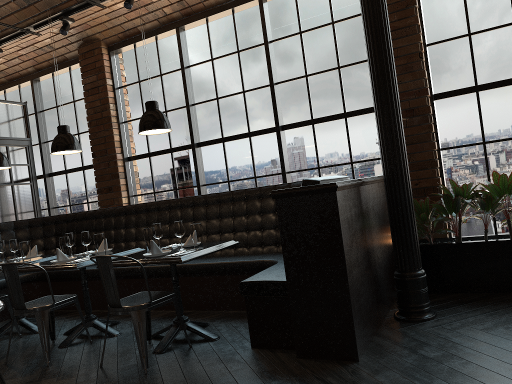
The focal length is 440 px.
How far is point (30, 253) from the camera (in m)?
4.94
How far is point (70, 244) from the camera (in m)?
4.35
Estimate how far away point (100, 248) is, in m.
4.44
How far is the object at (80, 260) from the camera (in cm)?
399.1
